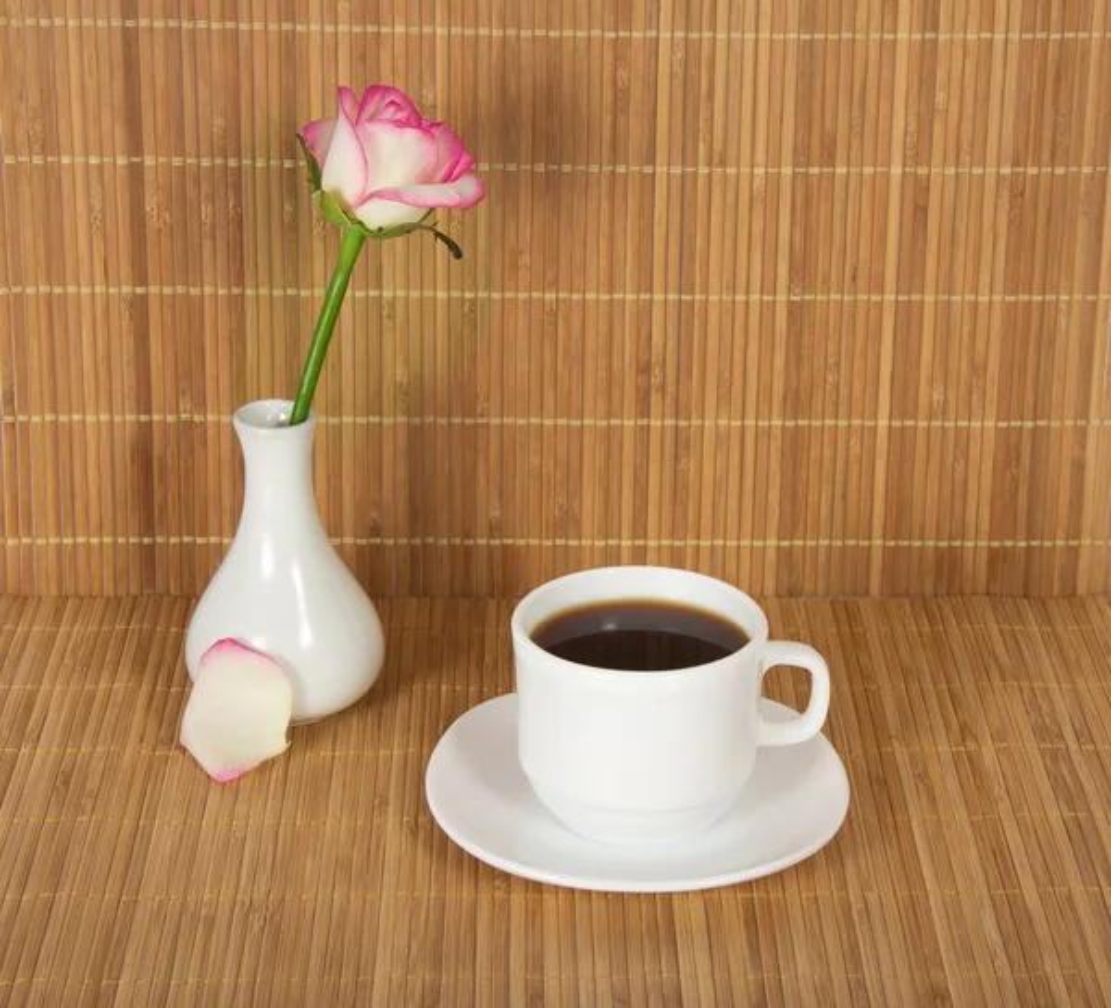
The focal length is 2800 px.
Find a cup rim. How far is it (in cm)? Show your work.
Location: (645, 595)
Edges: (510, 625), (767, 621)
Size in pixels = sqrt((767 - 510)^2 + (625 - 621)^2) = 257 px
Actual size ≈ 8.5 cm
Depth = focal length * actual size / size in pixels = 2800 * 8.5 / 257 = 92.6 cm
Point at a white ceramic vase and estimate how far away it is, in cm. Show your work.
Location: (289, 577)
Edges: (252, 403), (319, 718)
Size in pixels = sqrt((319 - 252)^2 + (718 - 403)^2) = 322 px
Actual size ≈ 11.4 cm
Depth = focal length * actual size / size in pixels = 2800 * 11.4 / 322 = 99.1 cm
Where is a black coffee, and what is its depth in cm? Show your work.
Location: (639, 636)
Edges: (532, 634), (747, 638)
Size in pixels = sqrt((747 - 532)^2 + (638 - 634)^2) = 215 px
Actual size ≈ 7.3 cm
Depth = focal length * actual size / size in pixels = 2800 * 7.3 / 215 = 95.1 cm
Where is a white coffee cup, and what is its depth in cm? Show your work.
Location: (649, 716)
Edges: (519, 742), (826, 675)
Size in pixels = sqrt((826 - 519)^2 + (742 - 675)^2) = 314 px
Actual size ≈ 10.2 cm
Depth = focal length * actual size / size in pixels = 2800 * 10.2 / 314 = 91.0 cm
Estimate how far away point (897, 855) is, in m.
0.94
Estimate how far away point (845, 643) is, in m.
1.08
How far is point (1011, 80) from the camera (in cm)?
105.2
